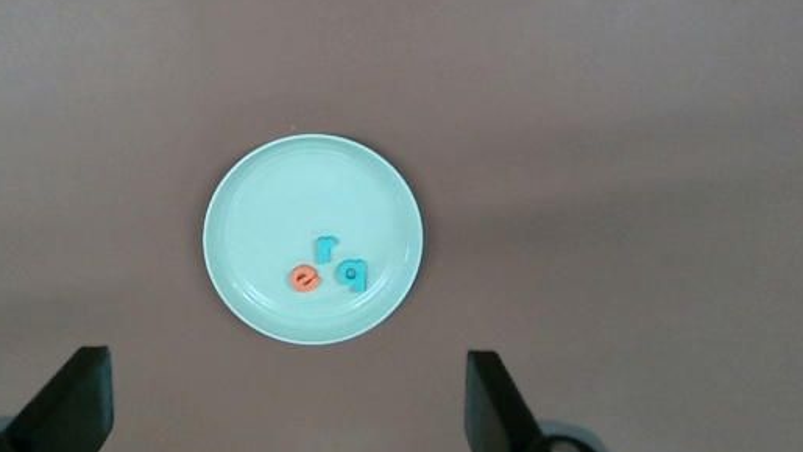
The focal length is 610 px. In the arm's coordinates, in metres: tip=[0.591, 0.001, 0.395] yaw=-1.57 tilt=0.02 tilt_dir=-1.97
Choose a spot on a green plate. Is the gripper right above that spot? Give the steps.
Green plate: at (315, 203)
Spot straight below the gripper: (311, 156)
Error right in the picture: about 0.003 m
Error up in the picture: about -0.044 m
Picture right, in the arm's axes = (cos(yaw), sin(yaw)) = (cos(-1.57), sin(-1.57)) = (0.001, -1.000)
Picture up, in the arm's axes = (-sin(yaw), cos(yaw)) = (1.000, 0.001)
Move = error right * picture right + error up * picture up = 0.003 * (0.001, -1.000) + (-0.044) * (1.000, 0.001) = (-0.044, -0.003) m
New position = tip + move = (0.591, 0.001) + (-0.044, -0.003) = (0.547, -0.002) m
Length of the move = sqrt((-0.044)^2 + (-0.003)^2) = 0.044 m
Lined up (within 0.02 m)? 0.044 >= 0.02, so no
